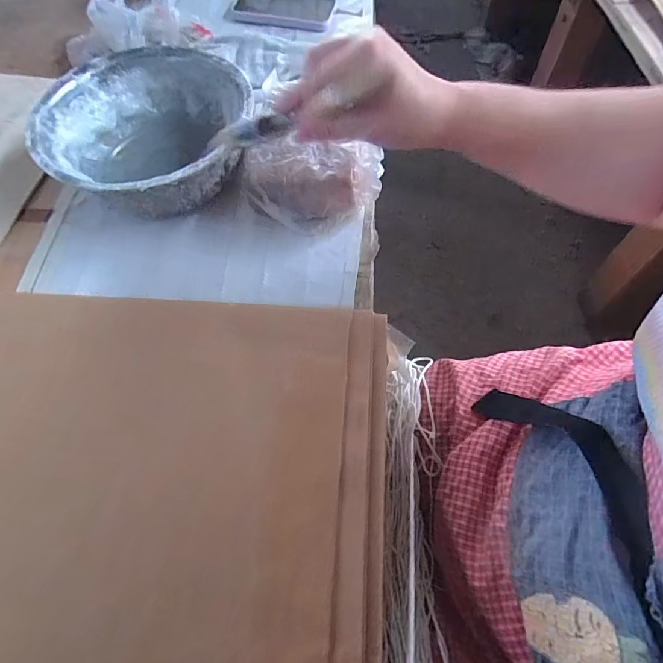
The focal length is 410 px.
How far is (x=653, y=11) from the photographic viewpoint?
812mm

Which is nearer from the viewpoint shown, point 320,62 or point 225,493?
point 320,62

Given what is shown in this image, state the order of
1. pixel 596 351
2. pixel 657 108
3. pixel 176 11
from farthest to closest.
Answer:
pixel 176 11, pixel 596 351, pixel 657 108

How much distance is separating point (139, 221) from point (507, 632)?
19.62 inches

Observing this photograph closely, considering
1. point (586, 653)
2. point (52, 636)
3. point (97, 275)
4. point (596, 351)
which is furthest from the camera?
point (97, 275)

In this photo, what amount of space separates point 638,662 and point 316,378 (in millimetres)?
256

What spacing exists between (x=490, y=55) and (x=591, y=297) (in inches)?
45.09

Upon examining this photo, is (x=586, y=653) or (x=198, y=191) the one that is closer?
(x=586, y=653)

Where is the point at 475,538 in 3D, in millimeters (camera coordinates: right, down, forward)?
(117, 168, 330)

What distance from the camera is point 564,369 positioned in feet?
1.225

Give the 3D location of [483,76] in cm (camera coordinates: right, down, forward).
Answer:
(62.0, -104.3, 166.0)

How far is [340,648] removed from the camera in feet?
0.844

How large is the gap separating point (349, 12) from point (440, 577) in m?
0.768

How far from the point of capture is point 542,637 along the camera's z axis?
0.258m

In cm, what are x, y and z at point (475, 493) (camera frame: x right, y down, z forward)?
(12.1, 13.6, 34.1)

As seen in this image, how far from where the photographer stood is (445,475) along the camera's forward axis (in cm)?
36.5

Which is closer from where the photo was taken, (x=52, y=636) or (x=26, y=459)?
(x=52, y=636)

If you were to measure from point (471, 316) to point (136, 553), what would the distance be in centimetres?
110.3

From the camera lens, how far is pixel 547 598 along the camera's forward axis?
25.6cm

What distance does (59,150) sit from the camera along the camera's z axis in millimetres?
425

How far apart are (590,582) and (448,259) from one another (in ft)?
3.644

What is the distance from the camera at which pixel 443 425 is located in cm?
41.8

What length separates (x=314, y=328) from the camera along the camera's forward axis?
0.365 meters
